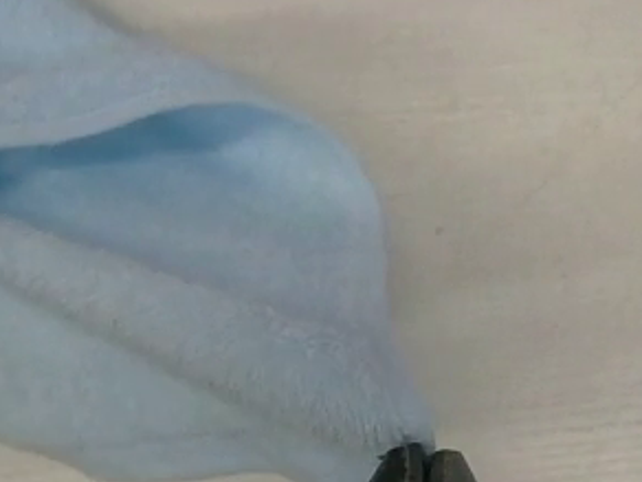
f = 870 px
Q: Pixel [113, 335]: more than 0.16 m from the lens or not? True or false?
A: True.
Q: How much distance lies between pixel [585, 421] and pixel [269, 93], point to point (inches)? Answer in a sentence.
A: Taking depth into account, pixel [585, 421] and pixel [269, 93] are 6 in apart.
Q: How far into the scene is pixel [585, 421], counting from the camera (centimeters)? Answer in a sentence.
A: Looking through the camera, pixel [585, 421] is about 28 cm away.
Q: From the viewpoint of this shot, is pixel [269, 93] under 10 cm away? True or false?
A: False.
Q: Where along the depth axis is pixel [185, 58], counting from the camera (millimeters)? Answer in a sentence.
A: The estimated depth of pixel [185, 58] from the camera is 270 mm.
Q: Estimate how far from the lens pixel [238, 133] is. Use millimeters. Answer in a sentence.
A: Pixel [238, 133] is at a depth of 269 mm.
